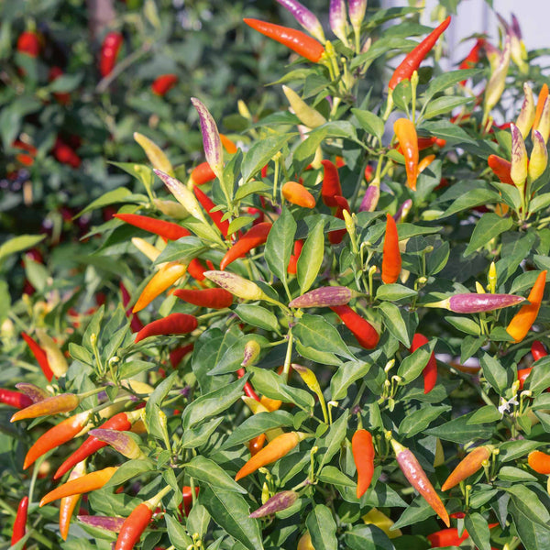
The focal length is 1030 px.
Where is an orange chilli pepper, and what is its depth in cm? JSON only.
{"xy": [271, 453], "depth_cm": 55.0}
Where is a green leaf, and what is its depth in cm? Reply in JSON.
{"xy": [280, 244], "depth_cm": 57.9}
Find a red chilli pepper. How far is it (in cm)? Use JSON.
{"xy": [290, 38], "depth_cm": 68.6}
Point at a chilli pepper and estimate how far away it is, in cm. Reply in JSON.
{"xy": [419, 479], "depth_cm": 53.9}
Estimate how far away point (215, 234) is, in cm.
60.2
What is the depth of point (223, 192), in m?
0.609
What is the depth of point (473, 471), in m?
0.562
